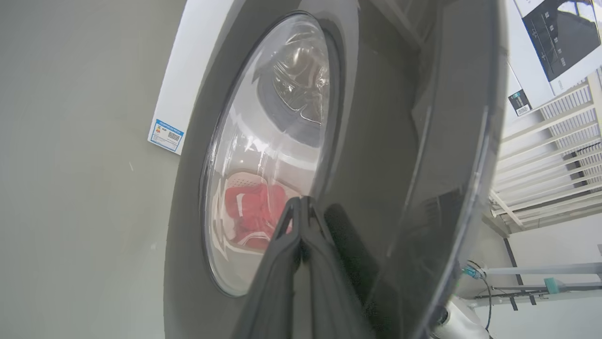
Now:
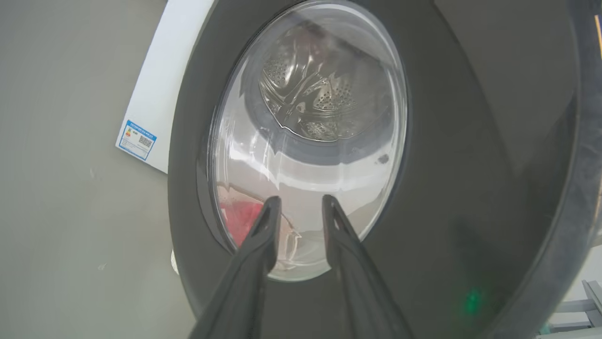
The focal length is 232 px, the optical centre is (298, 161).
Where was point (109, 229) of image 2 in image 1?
[155, 215]
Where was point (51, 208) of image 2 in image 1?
[106, 202]
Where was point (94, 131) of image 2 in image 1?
[128, 129]
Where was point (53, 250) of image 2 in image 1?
[114, 236]
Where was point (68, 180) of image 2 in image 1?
[115, 176]
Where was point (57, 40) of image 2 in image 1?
[79, 44]
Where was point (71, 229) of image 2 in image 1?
[125, 218]
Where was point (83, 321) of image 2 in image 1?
[147, 290]
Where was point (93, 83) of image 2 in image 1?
[119, 83]
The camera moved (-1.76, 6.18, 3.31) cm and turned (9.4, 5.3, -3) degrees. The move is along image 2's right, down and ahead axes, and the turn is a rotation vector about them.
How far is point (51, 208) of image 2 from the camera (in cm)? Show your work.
Same point in image 1: (106, 202)
Lens distortion: too large to triangulate
Depth ~ 44.1 cm
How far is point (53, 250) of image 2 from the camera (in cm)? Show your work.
Same point in image 1: (114, 236)
Lens distortion: too large to triangulate
Depth ~ 41.3 cm
